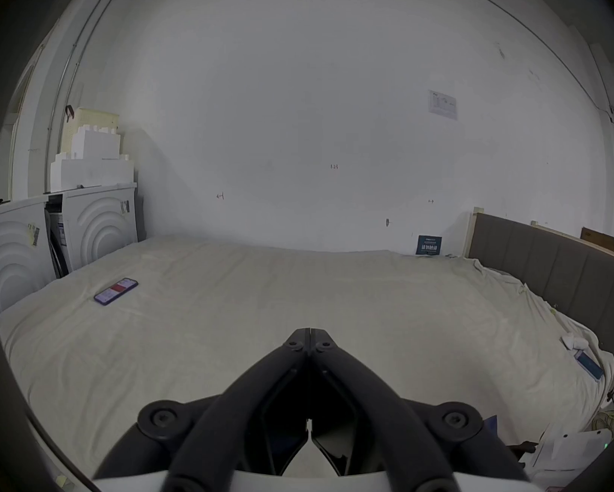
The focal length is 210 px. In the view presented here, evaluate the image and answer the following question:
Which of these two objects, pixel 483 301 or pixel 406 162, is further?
pixel 406 162

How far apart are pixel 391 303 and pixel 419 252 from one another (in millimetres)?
752

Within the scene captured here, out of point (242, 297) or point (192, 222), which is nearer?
point (242, 297)

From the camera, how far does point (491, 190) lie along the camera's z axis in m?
1.092

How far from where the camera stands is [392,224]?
1.184 m

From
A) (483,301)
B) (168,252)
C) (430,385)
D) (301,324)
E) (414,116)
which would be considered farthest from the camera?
(414,116)

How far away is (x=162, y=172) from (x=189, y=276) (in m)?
0.890

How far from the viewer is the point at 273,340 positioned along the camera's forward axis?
0.451 m

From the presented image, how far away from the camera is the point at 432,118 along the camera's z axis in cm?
99.4

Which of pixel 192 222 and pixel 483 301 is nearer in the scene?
pixel 483 301

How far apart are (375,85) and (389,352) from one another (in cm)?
130.0

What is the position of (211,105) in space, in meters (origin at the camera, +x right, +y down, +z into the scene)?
(-0.578, -0.833, 1.009)

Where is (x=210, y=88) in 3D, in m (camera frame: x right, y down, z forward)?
(-0.595, -0.947, 0.975)

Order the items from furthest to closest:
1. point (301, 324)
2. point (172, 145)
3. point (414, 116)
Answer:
point (172, 145)
point (414, 116)
point (301, 324)

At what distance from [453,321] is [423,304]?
0.119m

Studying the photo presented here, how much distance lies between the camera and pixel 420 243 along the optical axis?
120.9 cm

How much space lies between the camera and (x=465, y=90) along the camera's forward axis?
2.967 ft

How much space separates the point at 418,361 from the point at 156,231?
62.11 inches

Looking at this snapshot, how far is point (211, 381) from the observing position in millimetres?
318

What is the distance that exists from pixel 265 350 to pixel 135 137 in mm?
1624

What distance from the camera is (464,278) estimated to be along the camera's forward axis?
79.6 centimetres

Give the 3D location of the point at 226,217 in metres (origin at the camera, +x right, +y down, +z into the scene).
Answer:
(-0.477, -0.168, 1.199)

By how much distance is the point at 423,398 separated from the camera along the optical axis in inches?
11.72
